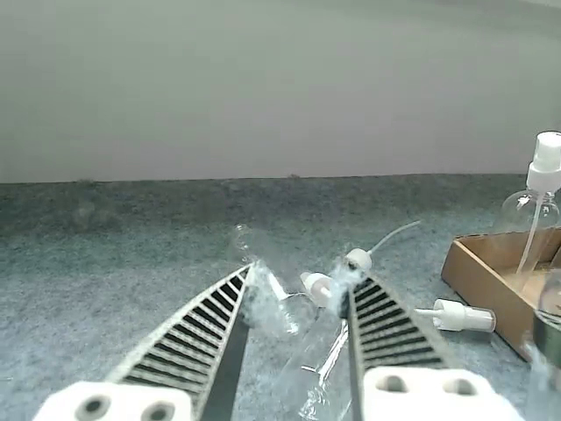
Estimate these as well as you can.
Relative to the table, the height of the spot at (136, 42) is 151 mm.
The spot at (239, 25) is 177 mm above the table.
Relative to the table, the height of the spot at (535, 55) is 177 mm.
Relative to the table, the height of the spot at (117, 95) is 99 mm.
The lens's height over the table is 225 mm.
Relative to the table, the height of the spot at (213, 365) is 148 mm.
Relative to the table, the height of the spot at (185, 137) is 54 mm.
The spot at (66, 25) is 162 mm above the table.
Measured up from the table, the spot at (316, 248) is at 0 mm.
